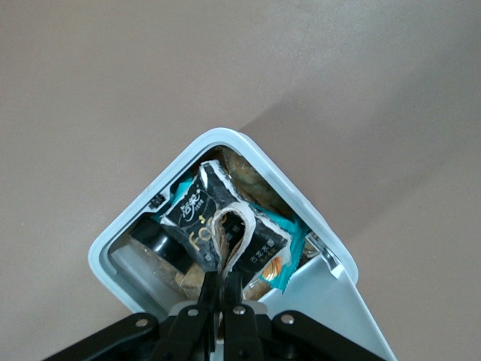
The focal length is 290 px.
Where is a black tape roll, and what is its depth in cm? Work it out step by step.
Pixel: (147, 231)
Endpoints: (137, 224), (191, 263)
Apparent size = √((191 − 137)² + (263 − 224)²) = 67 px
Actual size ≈ 5.1 cm
Distance = focal length × actual size ÷ apparent size = 290 × 5.1 ÷ 67 = 22.1 cm
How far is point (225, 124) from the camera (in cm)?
30.5
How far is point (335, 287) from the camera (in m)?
0.193
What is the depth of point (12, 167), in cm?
33.8
